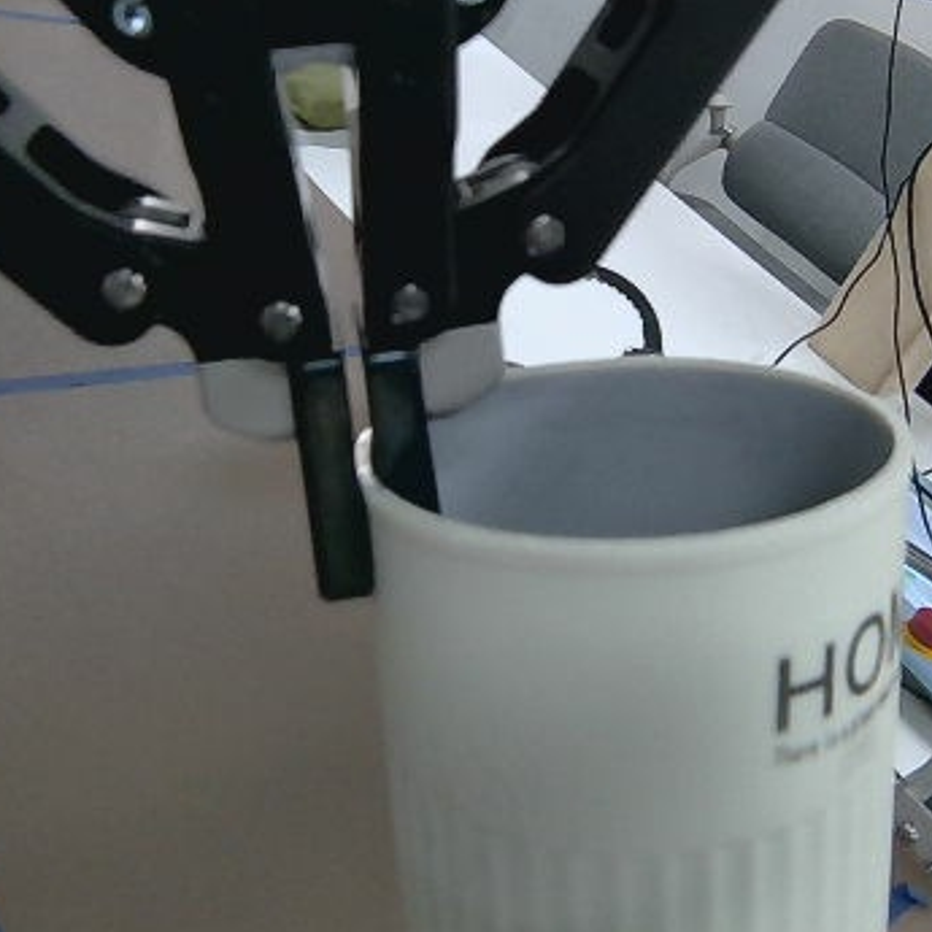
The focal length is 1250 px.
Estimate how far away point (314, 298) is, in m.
0.175
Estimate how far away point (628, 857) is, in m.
0.168
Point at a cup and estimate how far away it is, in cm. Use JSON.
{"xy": [641, 606], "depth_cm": 14.8}
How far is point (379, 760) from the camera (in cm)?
49.4
